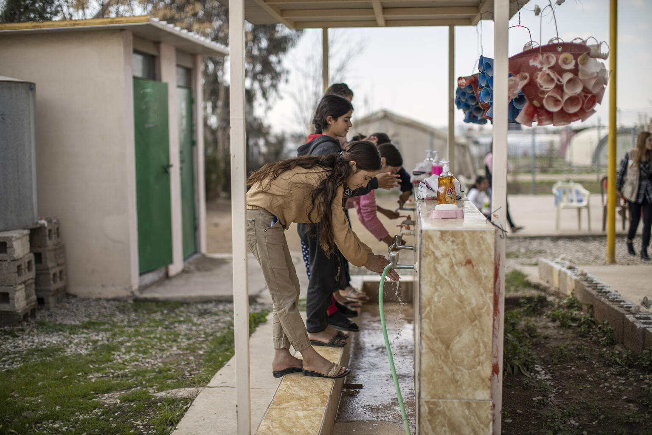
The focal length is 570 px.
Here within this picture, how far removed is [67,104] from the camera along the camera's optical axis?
21.4 feet

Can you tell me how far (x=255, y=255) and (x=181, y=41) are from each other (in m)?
5.01

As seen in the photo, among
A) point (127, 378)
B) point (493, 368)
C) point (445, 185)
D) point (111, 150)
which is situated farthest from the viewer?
point (111, 150)

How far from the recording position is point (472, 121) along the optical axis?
4.60 m

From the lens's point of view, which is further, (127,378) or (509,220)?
(509,220)

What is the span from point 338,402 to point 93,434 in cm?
145

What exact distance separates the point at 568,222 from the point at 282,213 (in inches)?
378

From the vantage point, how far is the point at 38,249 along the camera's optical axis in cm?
597

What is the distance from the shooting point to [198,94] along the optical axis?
8.66 metres

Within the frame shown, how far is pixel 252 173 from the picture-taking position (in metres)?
3.33

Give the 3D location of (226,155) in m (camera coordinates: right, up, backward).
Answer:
(-3.22, 2.02, -18.61)

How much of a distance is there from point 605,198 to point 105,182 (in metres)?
13.3

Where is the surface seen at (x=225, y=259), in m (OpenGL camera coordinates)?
(-1.52, -0.64, -8.61)

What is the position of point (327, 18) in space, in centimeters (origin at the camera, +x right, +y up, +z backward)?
(2, 170, -487)

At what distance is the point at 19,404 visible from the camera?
3.68m

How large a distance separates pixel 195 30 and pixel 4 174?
11.8m

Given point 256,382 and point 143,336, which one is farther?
point 143,336

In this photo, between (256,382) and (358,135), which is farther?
(358,135)

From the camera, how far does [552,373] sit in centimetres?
404

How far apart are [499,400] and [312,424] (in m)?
0.91

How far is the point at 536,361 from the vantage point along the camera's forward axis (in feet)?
14.0

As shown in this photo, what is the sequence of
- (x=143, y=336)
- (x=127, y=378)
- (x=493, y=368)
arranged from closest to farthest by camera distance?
(x=493, y=368)
(x=127, y=378)
(x=143, y=336)

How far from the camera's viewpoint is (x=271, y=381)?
3877 mm
